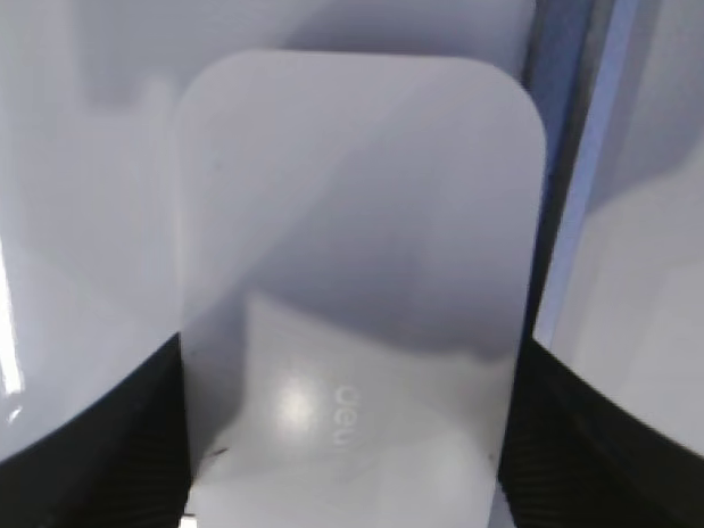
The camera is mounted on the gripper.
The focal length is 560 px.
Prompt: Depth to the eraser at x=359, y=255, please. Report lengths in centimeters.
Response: 10.0 centimeters

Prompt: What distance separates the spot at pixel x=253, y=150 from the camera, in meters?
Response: 0.094 meters

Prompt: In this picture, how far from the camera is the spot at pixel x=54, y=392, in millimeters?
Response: 157 millimeters

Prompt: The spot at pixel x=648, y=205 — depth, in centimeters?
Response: 13.4 centimeters

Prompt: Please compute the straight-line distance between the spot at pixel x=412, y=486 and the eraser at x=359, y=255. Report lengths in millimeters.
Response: 53 millimeters

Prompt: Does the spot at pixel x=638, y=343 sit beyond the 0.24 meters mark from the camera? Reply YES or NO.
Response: NO

